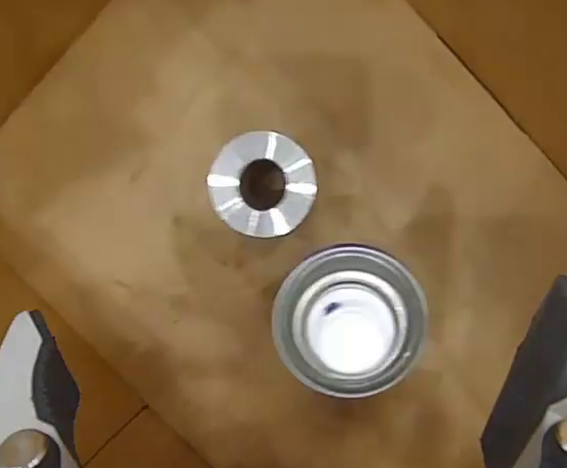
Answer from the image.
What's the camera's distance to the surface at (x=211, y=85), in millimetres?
230

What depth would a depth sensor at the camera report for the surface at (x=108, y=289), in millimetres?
242

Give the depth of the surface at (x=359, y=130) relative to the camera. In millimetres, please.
224

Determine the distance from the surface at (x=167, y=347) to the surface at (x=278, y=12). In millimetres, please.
162

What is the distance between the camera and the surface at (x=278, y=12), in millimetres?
224

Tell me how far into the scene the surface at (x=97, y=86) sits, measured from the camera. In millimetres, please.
236

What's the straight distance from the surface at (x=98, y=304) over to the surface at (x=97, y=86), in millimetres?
102

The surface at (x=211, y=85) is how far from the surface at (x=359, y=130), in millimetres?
70

